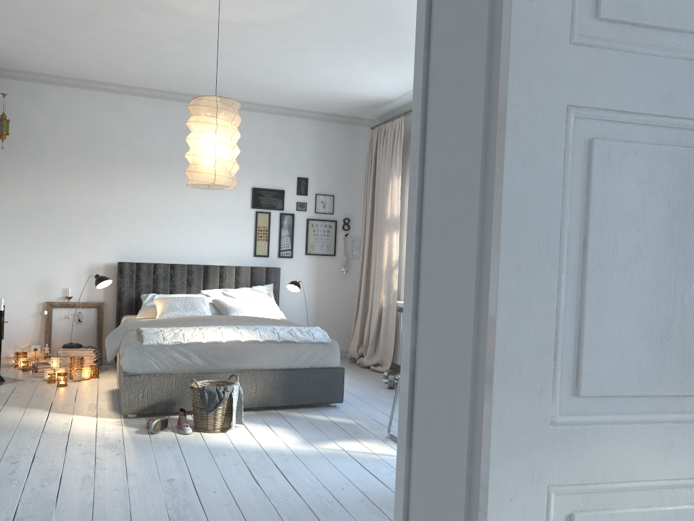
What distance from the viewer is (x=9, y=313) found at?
5802 millimetres

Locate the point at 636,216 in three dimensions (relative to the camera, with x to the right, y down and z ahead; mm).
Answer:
(559, -106, 1163)

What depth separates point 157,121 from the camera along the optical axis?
246 inches

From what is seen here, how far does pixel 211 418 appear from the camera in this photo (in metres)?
3.93

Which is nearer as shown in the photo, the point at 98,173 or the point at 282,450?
the point at 282,450

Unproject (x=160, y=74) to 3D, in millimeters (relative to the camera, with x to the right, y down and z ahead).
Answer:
(-1741, -1837, 5603)

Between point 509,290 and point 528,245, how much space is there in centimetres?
9

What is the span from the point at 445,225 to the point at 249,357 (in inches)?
132

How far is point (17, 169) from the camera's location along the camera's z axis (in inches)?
228

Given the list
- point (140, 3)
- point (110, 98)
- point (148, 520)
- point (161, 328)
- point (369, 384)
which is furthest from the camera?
point (110, 98)

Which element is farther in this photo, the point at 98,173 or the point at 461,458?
the point at 98,173

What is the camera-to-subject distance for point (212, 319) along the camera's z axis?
5196 millimetres

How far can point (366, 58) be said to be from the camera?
4918mm

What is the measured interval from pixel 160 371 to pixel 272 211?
2890 mm

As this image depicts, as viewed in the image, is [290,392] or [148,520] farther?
[290,392]

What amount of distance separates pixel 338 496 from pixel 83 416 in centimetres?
216

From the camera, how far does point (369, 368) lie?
258 inches

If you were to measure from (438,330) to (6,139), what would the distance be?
19.0 ft

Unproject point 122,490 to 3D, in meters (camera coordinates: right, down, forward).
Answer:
(-1.10, 1.07, 2.94)

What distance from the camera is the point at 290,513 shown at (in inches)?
109

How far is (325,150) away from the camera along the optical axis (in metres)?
6.95

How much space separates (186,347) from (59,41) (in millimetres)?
2701

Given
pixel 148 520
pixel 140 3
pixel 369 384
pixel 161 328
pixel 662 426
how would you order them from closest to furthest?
pixel 662 426 → pixel 148 520 → pixel 140 3 → pixel 161 328 → pixel 369 384
